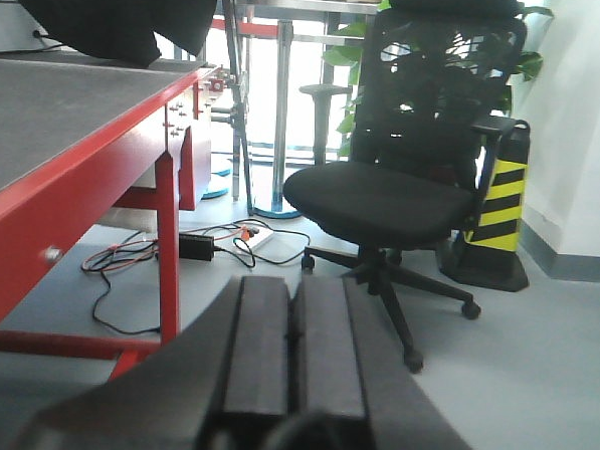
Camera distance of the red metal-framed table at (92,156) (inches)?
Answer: 23.9 inches
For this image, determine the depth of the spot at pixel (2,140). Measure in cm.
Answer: 61.3 centimetres
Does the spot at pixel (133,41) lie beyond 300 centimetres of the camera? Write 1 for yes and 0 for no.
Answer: 0
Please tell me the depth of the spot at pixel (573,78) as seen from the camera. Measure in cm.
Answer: 187.3 centimetres
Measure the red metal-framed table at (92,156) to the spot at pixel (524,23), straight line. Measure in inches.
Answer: 53.3 inches
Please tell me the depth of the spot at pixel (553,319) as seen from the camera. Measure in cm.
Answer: 170.8 centimetres
